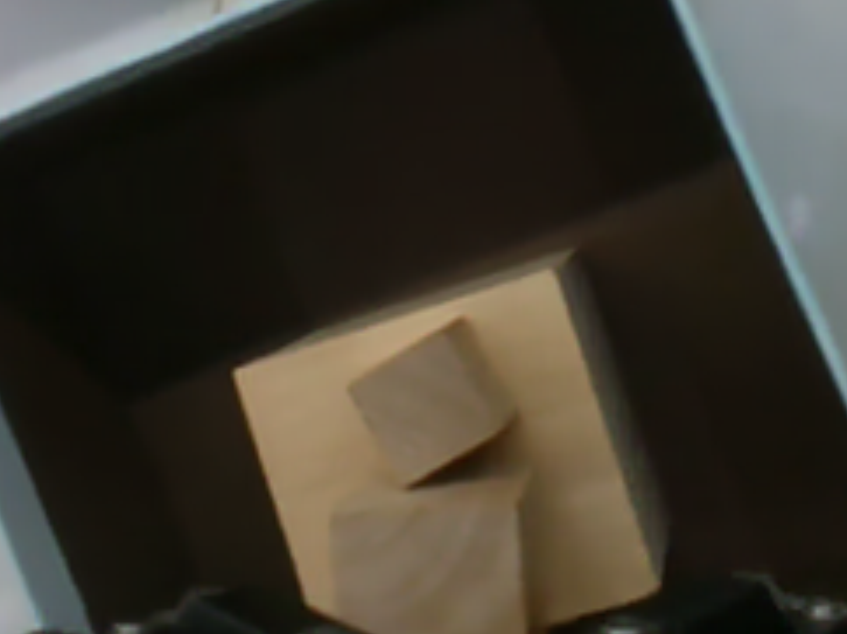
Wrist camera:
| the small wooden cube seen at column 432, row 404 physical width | 2.1 cm |
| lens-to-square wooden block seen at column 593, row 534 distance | 27.0 cm |
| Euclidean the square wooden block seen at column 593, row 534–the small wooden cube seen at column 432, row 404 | 3.8 cm |
